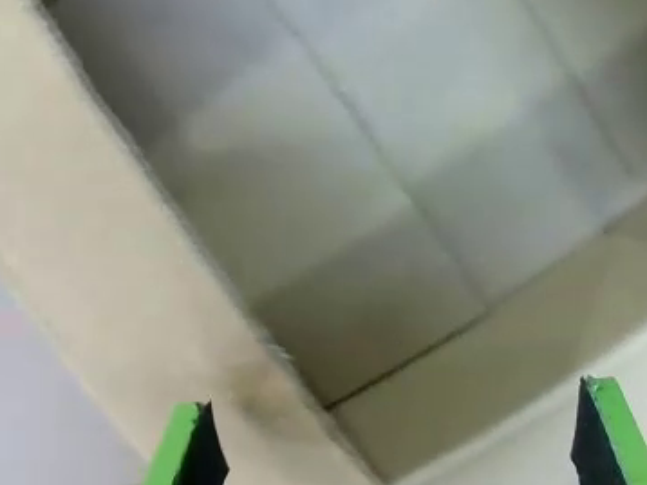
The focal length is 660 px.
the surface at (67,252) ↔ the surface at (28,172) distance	0.024 m.
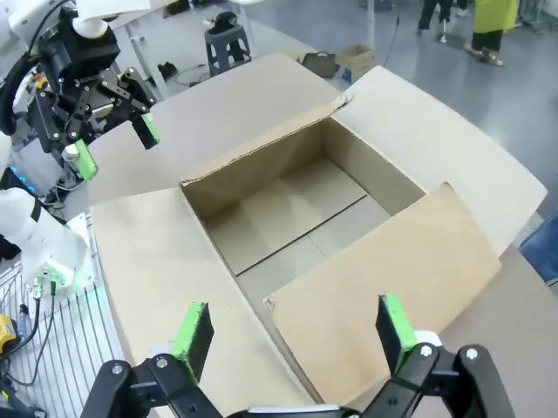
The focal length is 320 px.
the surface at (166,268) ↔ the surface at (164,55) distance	3.226 m.
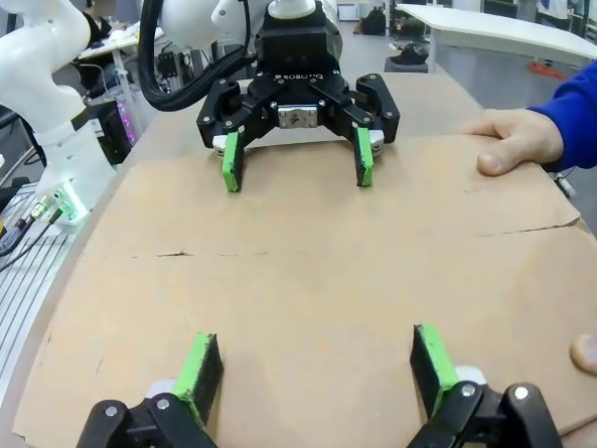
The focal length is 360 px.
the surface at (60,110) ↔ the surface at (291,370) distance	0.609 m.
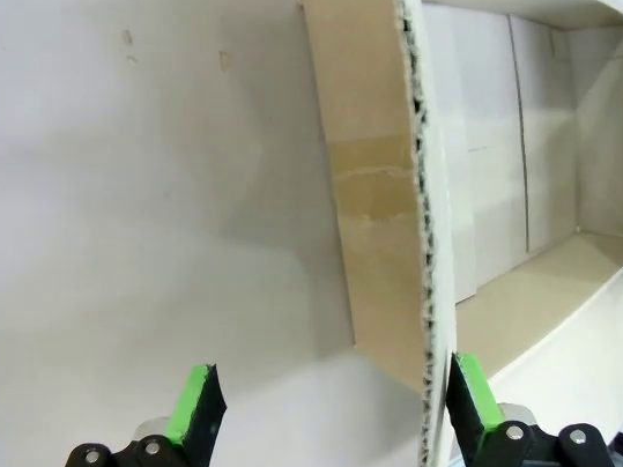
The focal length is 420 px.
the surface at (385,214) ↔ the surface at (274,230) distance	0.074 m.
